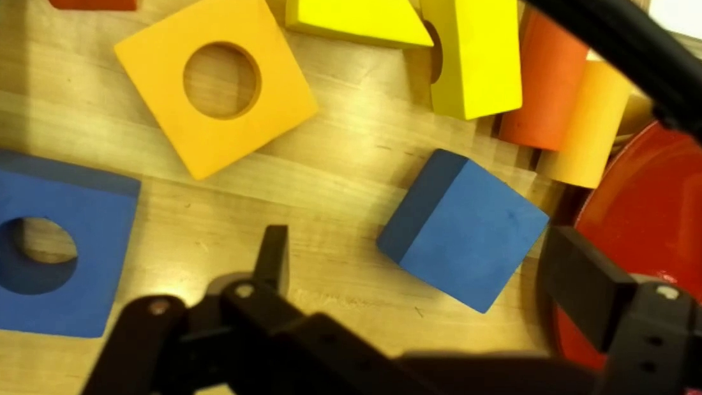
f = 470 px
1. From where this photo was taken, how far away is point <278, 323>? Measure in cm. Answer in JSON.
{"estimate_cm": 9.7}
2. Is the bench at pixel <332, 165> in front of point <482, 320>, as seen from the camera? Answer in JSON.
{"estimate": true}
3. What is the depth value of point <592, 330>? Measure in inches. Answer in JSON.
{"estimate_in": 5.3}
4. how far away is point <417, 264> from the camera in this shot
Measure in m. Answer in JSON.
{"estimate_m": 0.281}
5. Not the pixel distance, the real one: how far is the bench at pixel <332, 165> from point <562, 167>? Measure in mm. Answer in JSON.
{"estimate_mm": 149}
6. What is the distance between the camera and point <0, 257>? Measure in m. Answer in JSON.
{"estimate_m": 0.219}
